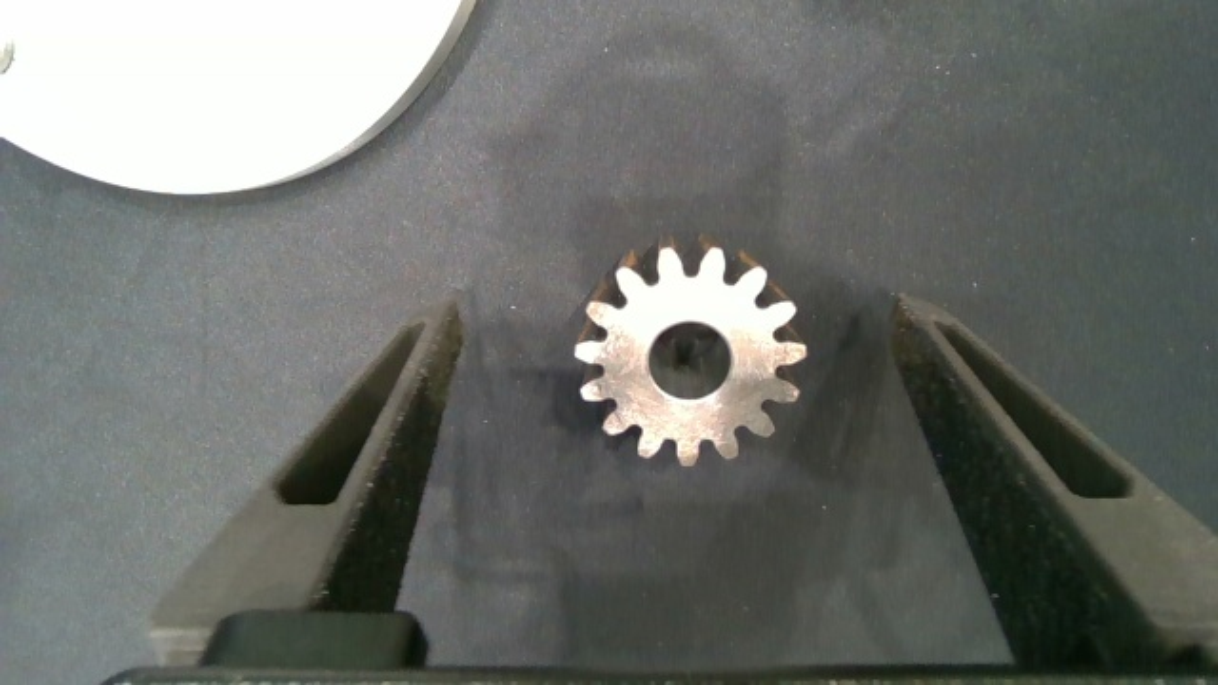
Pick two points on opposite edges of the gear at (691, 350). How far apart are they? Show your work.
True size ≈ 3.8 cm
Endpoints: (638, 424), (754, 264)
Size in pixels = √((754 − 638)² + (424 − 264)²) = 198 px
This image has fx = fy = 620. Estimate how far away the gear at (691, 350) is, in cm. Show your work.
Depth = focal length × true size / size in pixels = 620 × 3.8 / 198 = 11.9 cm
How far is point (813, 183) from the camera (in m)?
0.126
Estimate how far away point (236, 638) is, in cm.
6.3
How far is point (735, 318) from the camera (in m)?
0.115
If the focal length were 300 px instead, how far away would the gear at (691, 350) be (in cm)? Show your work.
Depth = focal length × true size / size in pixels = 300 × 3.8 / 198 = 5.8 cm
